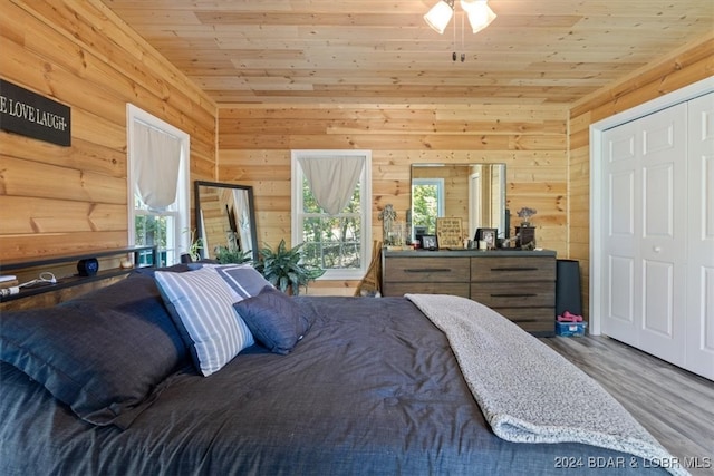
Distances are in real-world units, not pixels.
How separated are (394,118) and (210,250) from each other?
2.38 metres

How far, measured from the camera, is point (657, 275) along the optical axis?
2891mm

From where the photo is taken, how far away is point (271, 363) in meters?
1.27

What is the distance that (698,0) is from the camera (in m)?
2.09

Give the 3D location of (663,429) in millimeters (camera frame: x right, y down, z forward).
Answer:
(1669, 1046, 1896)

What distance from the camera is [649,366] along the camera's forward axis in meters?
2.75

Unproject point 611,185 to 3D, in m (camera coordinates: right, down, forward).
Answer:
(2.47, -0.51, 3.37)

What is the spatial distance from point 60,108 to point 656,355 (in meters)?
4.45

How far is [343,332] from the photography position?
164 centimetres

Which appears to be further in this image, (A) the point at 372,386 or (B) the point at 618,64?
(B) the point at 618,64

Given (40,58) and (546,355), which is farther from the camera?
(40,58)

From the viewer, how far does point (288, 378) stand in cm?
113

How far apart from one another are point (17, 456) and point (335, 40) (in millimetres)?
2697

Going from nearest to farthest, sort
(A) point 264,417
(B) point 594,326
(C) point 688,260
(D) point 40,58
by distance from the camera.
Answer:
(A) point 264,417, (D) point 40,58, (C) point 688,260, (B) point 594,326

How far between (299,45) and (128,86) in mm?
1211

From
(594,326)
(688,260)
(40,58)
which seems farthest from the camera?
(594,326)

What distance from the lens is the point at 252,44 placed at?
8.54 ft

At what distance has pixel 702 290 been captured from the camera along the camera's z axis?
254 centimetres

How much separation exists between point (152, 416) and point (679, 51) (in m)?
3.95

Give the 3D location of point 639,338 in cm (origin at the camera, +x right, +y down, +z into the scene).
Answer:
(250, 89, 308)

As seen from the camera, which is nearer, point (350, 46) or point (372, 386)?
point (372, 386)

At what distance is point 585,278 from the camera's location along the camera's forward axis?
368cm

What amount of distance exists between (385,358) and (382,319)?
0.55m
